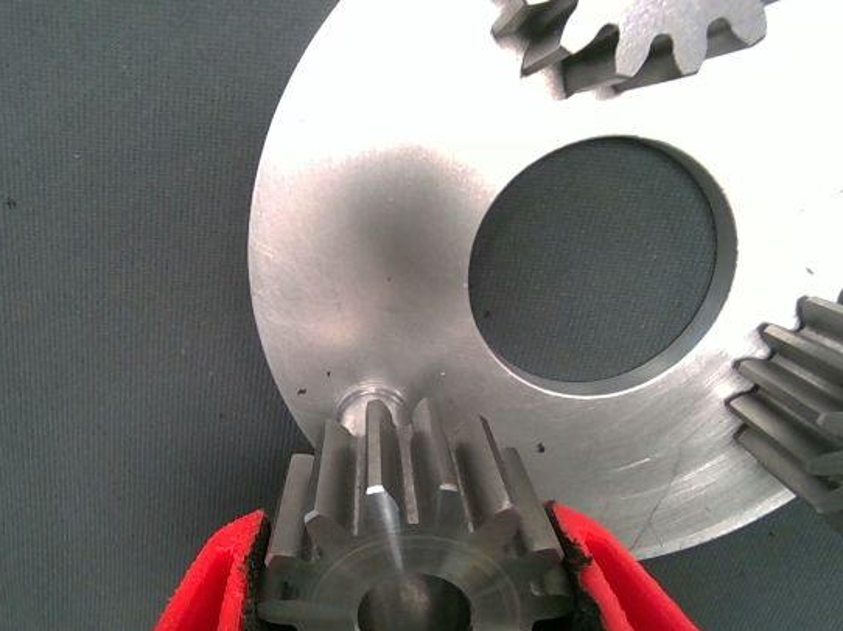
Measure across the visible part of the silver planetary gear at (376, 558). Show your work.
Physical size: about 4.0 cm
Opposite edges: (269, 545), (565, 582)
Apparent size = sqrt((565 - 269)^2 + (582 - 545)^2) = 298 px
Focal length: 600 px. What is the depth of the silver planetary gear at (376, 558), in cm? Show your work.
Depth = focal length * physical size / apparent size = 600 * 4.0 / 298 = 8.1 cm
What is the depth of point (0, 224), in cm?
12.6
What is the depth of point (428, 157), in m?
0.11
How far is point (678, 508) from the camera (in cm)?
13.0
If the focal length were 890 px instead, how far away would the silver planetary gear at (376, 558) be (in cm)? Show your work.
Depth = focal length * physical size / apparent size = 890 * 4.0 / 298 = 11.9 cm
